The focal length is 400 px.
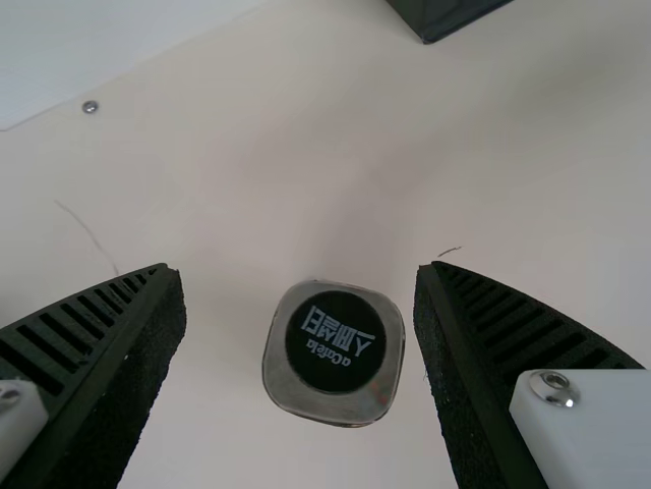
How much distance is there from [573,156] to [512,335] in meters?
0.339

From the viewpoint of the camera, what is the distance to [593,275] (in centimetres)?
32.1

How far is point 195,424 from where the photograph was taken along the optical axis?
289 mm

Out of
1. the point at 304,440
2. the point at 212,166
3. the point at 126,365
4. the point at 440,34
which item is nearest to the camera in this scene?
the point at 126,365

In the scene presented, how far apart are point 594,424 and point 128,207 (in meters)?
0.357

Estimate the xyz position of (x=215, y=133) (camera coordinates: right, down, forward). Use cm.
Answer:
(-10.1, -9.6, 36.4)

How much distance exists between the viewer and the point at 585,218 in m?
0.336

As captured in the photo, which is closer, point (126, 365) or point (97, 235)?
point (126, 365)

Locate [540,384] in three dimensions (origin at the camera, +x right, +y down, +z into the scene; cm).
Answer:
(3.6, 2.5, 6.6)

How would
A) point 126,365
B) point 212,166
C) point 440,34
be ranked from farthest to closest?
point 440,34, point 212,166, point 126,365

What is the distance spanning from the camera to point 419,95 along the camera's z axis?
37.6 centimetres

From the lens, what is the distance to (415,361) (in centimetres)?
30.0

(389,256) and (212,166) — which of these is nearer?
(389,256)

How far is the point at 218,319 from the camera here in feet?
1.026

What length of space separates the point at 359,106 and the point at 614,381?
13.37 inches

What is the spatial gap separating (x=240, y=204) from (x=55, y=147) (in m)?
0.184

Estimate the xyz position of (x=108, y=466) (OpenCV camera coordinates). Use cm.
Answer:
(-4.2, 4.4, 7.5)

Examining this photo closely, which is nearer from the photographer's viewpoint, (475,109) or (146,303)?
(146,303)

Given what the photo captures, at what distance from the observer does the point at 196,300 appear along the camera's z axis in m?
0.317

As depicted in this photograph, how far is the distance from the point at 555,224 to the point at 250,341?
27.1 centimetres

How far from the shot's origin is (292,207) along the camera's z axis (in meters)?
0.341

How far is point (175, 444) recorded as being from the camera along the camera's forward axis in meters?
0.285

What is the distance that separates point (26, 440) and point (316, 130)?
332 millimetres
